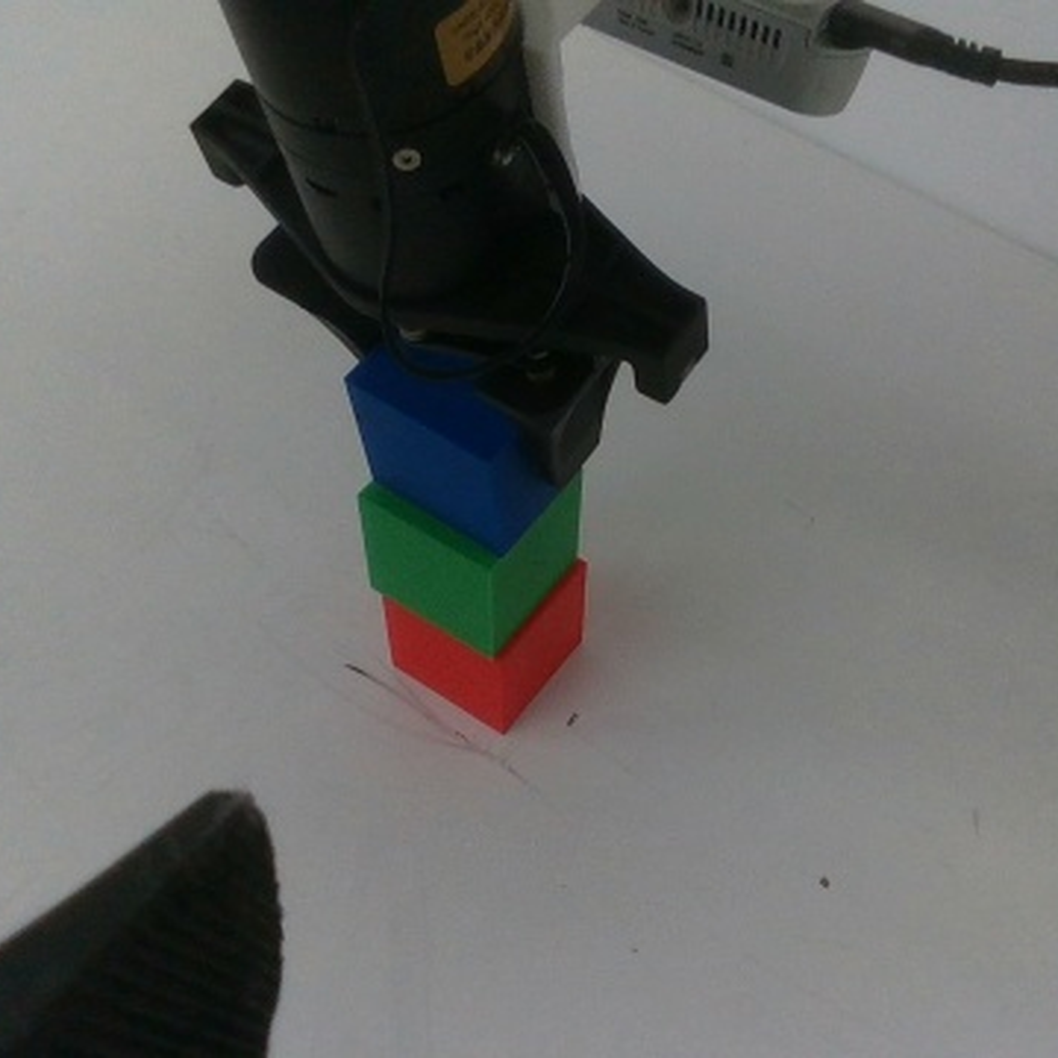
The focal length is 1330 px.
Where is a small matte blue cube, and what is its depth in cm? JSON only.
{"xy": [448, 456], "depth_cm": 36.2}
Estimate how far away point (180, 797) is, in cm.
46.0
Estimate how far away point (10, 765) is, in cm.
46.3
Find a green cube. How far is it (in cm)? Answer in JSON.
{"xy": [468, 589], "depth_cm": 41.1}
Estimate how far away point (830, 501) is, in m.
0.550
